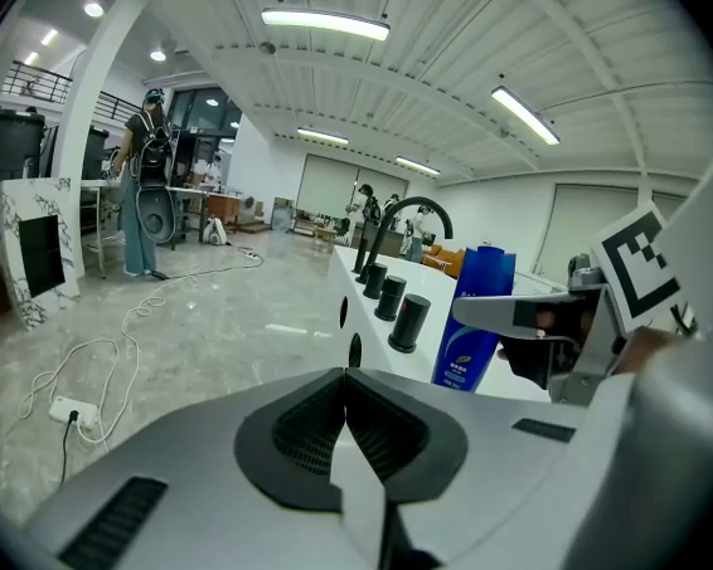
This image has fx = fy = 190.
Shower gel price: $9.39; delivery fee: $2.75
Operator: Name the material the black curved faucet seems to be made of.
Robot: Metal with a black finish
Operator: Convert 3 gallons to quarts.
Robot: 3 gallons is equal to 12 quarts.
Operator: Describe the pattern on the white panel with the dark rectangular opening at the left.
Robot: Dark marble-like veining
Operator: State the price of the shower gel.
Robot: The shower gel costs $9.39.
Operator: Relative to the camera, is the bottle at <470, 335> nearer than the surface at <261, 141>? Yes or no?
Robot: yes
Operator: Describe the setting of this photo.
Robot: It is a large indoor workspace with a shiny grey floor, white walls and several people in the background.
